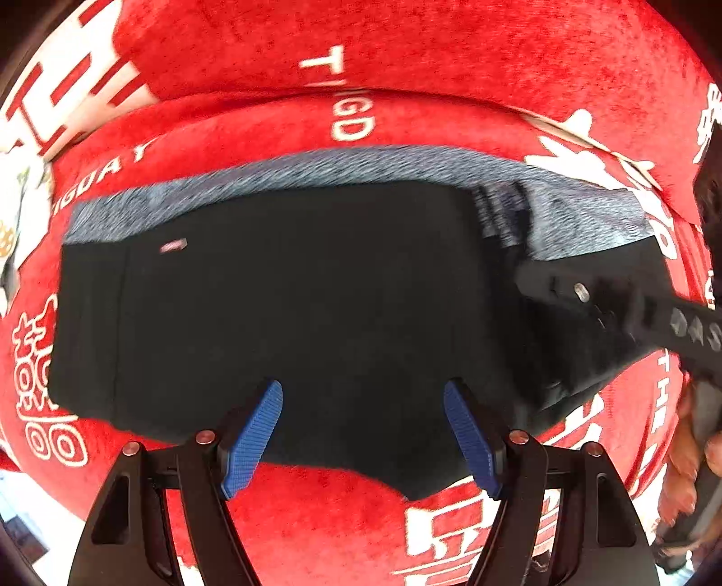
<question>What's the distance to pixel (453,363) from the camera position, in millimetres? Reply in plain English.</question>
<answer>The depth is 141 millimetres.</answer>
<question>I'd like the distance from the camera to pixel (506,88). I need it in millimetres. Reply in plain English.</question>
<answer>Looks like 152 millimetres.</answer>
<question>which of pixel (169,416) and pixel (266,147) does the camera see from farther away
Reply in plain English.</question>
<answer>Pixel (266,147) lies farther out.</answer>
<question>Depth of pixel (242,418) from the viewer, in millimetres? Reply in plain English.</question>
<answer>Roughly 82 millimetres from the viewpoint.</answer>
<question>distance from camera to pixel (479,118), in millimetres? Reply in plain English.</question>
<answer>It's about 186 millimetres away.</answer>
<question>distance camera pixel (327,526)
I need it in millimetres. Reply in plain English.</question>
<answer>About 136 millimetres.</answer>
